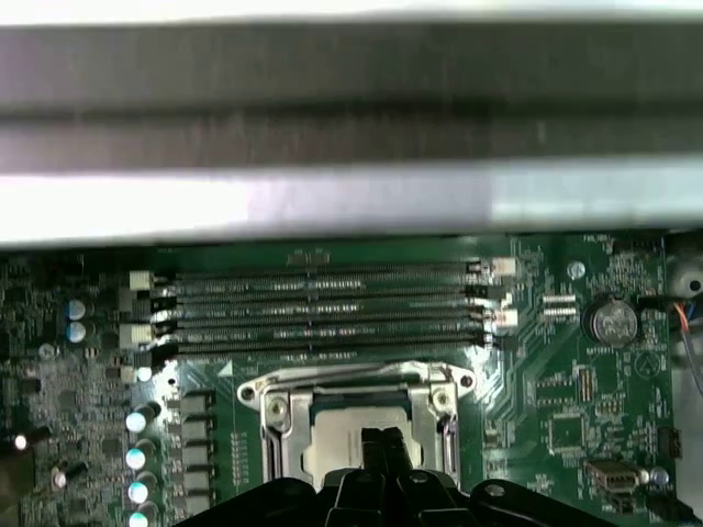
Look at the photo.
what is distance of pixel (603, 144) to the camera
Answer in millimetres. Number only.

41

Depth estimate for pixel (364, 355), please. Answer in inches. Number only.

7.3

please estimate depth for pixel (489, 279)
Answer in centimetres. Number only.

18.0

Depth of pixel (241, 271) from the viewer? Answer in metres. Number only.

0.183

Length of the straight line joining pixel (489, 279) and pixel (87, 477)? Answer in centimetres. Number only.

18.7

